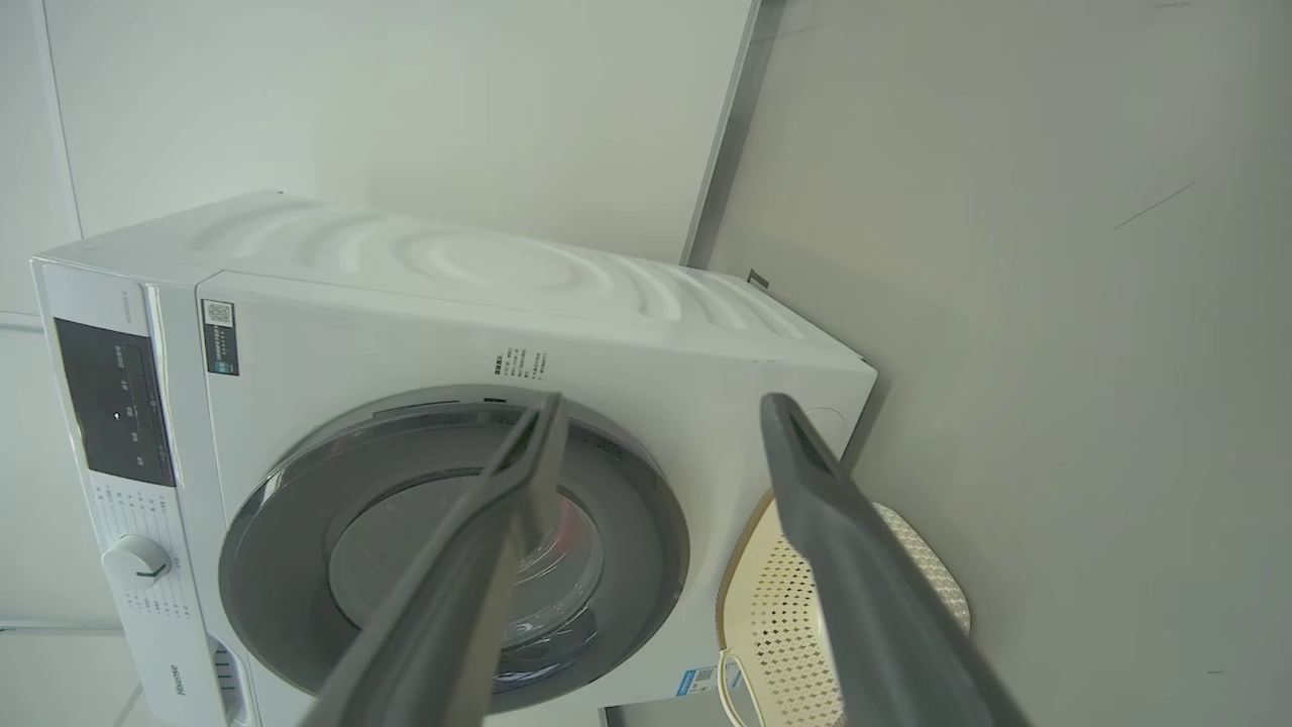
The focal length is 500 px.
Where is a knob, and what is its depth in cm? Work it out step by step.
Location: (136, 561)
Edges: (115, 542), (155, 582)
Size in pixels = sqrt((155 - 115)**2 + (582 - 542)**2) = 57 px
Physical size ~ 5.1 cm
Distance = focal length * physical size / size in pixels = 500 * 5.1 / 57 = 44.7 cm
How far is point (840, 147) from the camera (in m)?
0.729
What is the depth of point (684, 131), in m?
0.953
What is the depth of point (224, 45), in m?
0.727
